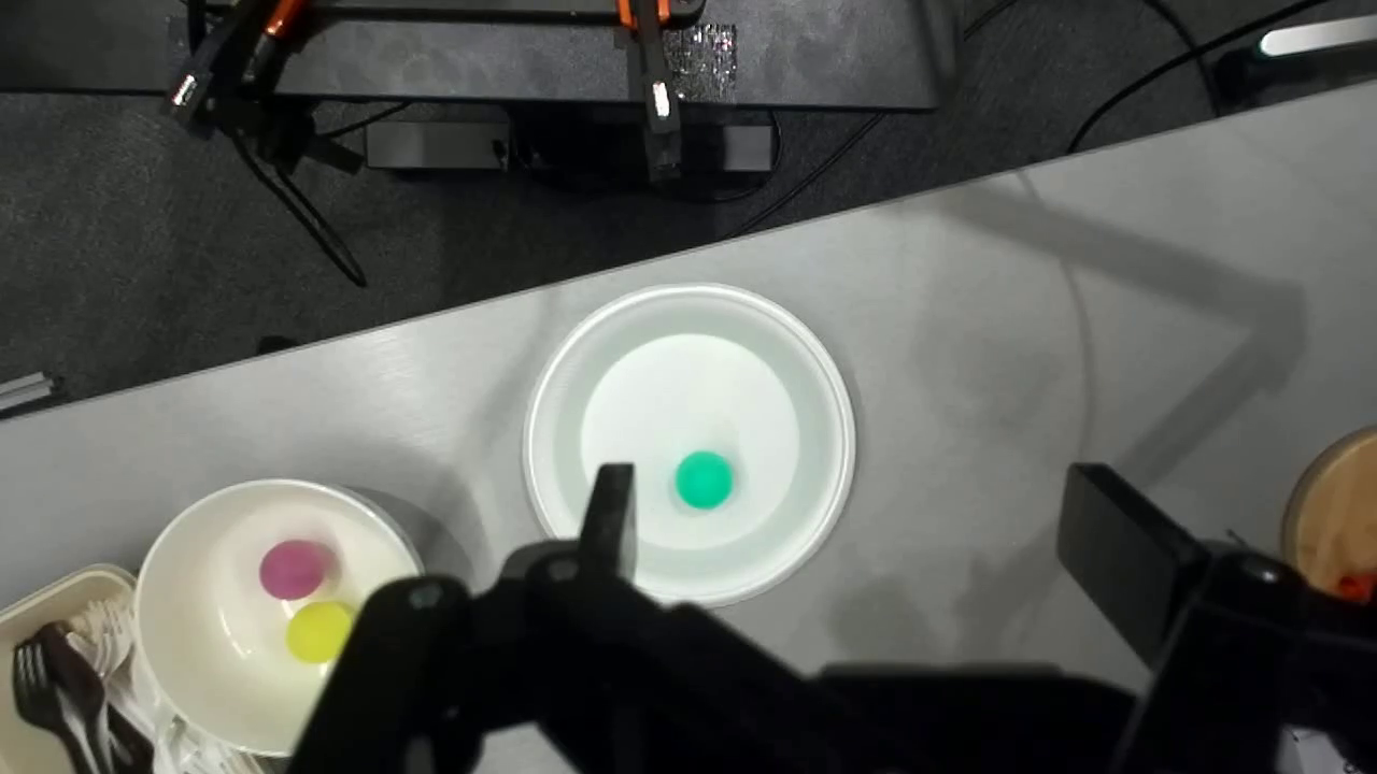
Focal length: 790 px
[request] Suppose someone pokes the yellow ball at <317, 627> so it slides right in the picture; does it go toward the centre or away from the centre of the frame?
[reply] Toward the centre.
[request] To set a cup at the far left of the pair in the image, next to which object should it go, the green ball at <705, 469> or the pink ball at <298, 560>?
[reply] The pink ball.
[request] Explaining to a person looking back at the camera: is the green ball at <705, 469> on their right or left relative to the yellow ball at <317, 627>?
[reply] Left.
